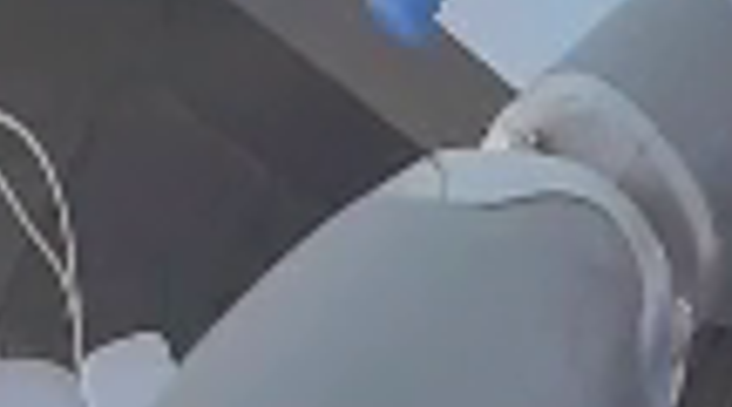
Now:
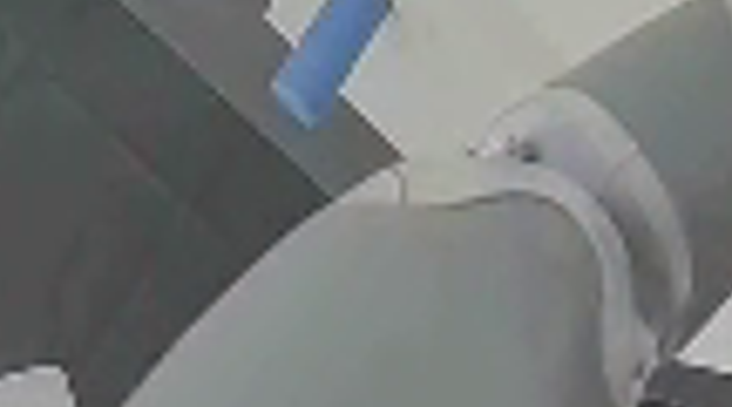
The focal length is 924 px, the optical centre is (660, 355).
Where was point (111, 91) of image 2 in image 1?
[212, 84]
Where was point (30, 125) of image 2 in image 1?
[132, 126]
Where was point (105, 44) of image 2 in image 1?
[202, 38]
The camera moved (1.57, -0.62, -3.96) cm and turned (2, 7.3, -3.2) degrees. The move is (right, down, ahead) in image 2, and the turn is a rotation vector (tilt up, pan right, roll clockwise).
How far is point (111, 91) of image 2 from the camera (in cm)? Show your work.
Same point in image 1: (212, 84)
Lens distortion: too large to triangulate
Depth by eye ≈ 116.6 cm
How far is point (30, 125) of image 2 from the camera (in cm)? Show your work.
Same point in image 1: (132, 126)
Lens distortion: too large to triangulate
Depth by eye ≈ 112.2 cm
